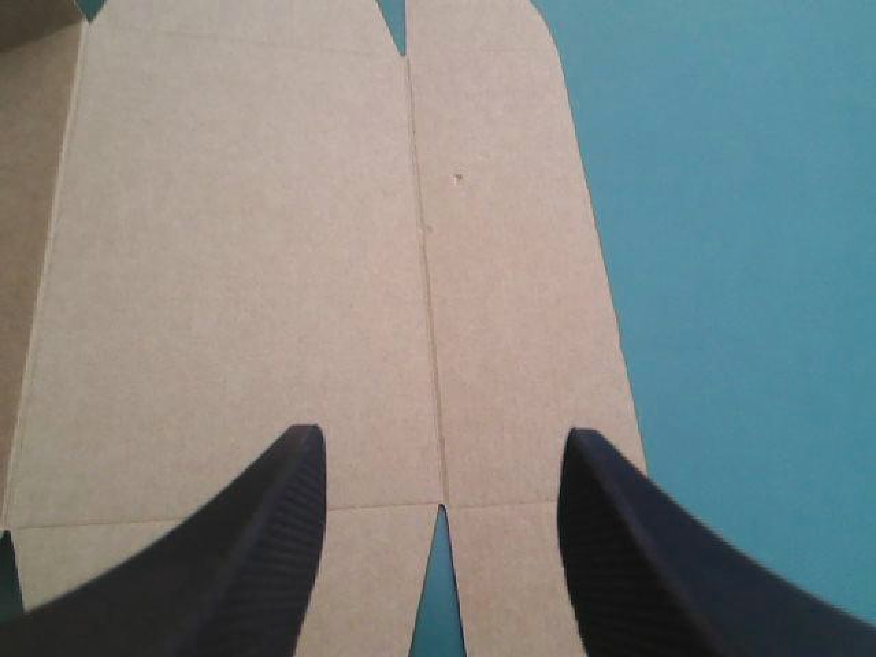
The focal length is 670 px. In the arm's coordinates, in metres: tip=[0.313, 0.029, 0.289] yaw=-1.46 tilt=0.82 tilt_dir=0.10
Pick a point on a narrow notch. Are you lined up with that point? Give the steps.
Narrow notch: at (438, 561)
Where the gripper would land if it went straight down: (431, 570)
Error right in the picture ≈ 0.002 m
Error up in the picture ≈ 0.004 m
Picture right, in the arm's axes = (cos(yaw), sin(yaw)) = (cos(-1.46), sin(-1.46)) = (0.111, -0.994)
Picture up, in the arm's axes = (-sin(yaw), cos(yaw)) = (0.994, 0.111)
Move = error right * picture right + error up * picture up = 0.002 * (0.111, -0.994) + 0.004 * (0.994, 0.111) = (0.004, -0.002) m
Target = tip + move = (0.313, 0.029) + (0.004, -0.002) = (0.317, 0.027) m
Length of the move = sqrt(0.004^2 + (-0.002)^2) = 0.004 m
Lined up (within 0.02 m)? 0.004 < 0.02, so yes
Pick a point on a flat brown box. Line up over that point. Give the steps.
Flat brown box: at (247, 274)
Where the gripper would land if it went straight down: (431, 570)
Error right in the picture ≈ -0.099 m
Error up in the picture ≈ 0.141 m
Picture right, in the arm's axes = (cos(yaw), sin(yaw)) = (cos(-1.46), sin(-1.46)) = (0.111, -0.994)
Picture up, in the arm's axes = (-sin(yaw), cos(yaw)) = (0.994, 0.111)
Move = error right * picture right + error up * picture up = -0.099 * (0.111, -0.994) + 0.141 * (0.994, 0.111) = (0.129, 0.114) m
Target = tip + move = (0.313, 0.029) + (0.129, 0.114) = (0.442, 0.143) m
Length of the move = sqrt(0.129^2 + 0.114^2) = 0.172 m
Lined up to begin with (within 0.02 m)? 0.172 >= 0.02, so no
